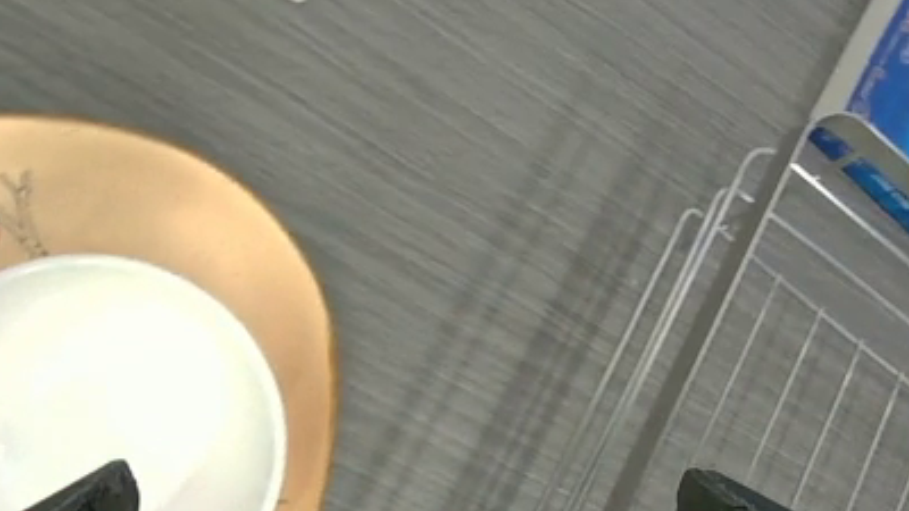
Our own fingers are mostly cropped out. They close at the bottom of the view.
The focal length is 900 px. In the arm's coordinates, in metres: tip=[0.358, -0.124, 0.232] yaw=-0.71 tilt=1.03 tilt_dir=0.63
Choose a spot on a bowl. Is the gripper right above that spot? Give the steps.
Bowl: at (73, 364)
Going straight down, the gripper lands at: (246, 490)
Error right in the picture ≈ -0.054 m
Error up in the picture ≈ 0.043 m
Picture right, in the arm's axes = (cos(yaw), sin(yaw)) = (cos(-0.71), sin(-0.71)) = (0.758, -0.652)
Picture up, in the arm's axes = (-sin(yaw), cos(yaw)) = (0.652, 0.758)
Move = error right * picture right + error up * picture up = -0.054 * (0.758, -0.652) + 0.043 * (0.652, 0.758) = (-0.013, 0.068) m
Target = tip + move = (0.358, -0.124) + (-0.013, 0.068) = (0.345, -0.056) m
Length of the move = sqrt((-0.013)^2 + 0.068^2) = 0.069 m
Lined up (within 0.02 m)? 0.069 >= 0.02, so no
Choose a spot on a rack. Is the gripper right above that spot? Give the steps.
Rack: at (801, 357)
Going straight down, the gripper lands at: (246, 490)
Error right in the picture ≈ 0.282 m
Error up in the picture ≈ 0.066 m
Picture right, in the arm's axes = (cos(yaw), sin(yaw)) = (cos(-0.71), sin(-0.71)) = (0.758, -0.652)
Picture up, in the arm's axes = (-sin(yaw), cos(yaw)) = (0.652, 0.758)
Move = error right * picture right + error up * picture up = 0.282 * (0.758, -0.652) + 0.066 * (0.652, 0.758) = (0.257, -0.134) m
Target = tip + move = (0.358, -0.124) + (0.257, -0.134) = (0.615, -0.258) m
Length of the move = sqrt(0.257^2 + (-0.134)^2) = 0.290 m
Lined up (within 0.02 m)? 0.290 >= 0.02, so no
